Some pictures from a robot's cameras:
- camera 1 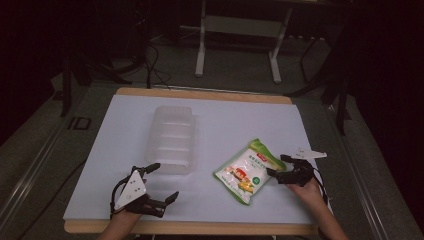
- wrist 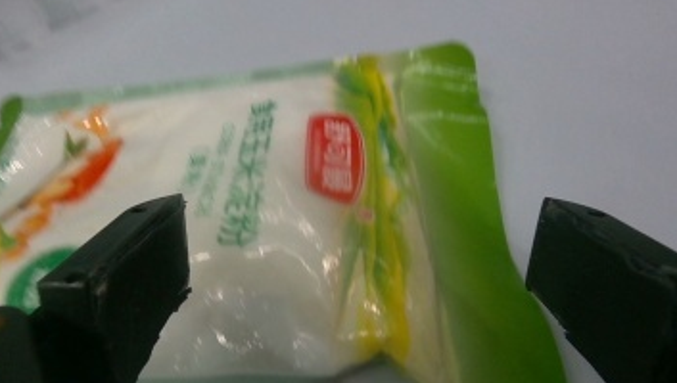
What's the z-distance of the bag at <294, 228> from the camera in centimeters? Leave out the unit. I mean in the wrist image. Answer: 11.5
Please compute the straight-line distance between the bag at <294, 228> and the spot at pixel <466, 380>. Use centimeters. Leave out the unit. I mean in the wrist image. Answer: 6.3
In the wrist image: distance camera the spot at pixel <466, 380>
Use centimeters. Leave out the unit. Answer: 11.4
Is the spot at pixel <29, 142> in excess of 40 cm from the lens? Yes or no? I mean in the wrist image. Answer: No
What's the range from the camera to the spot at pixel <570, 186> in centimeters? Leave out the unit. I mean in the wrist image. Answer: 16.2
